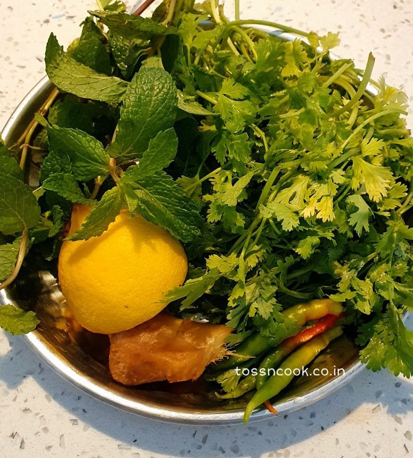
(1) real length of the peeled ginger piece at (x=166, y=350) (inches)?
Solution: It measures roughly 2.5 in.
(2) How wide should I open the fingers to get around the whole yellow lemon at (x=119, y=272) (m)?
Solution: 0.060 m wide.
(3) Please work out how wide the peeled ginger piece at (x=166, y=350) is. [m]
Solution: Around 0.035 m across.
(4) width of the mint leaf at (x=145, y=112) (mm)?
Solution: Something like 24 mm.
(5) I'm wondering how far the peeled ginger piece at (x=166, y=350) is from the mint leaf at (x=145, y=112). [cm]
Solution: Estimated: 11.9 cm.
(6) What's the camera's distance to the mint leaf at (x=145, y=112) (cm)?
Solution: It's about 28.8 cm away.
